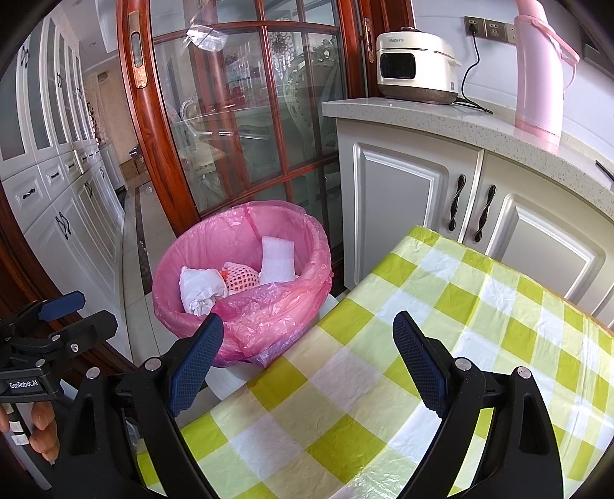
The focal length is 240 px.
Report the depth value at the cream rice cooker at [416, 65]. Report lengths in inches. 16.6 inches
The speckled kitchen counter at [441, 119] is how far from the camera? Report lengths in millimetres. 318 millimetres
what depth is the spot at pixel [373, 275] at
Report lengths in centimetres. 33.5 centimetres
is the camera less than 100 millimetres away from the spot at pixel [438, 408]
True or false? True
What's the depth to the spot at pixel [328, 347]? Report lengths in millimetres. 259 millimetres
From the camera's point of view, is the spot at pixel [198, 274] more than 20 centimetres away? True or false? True
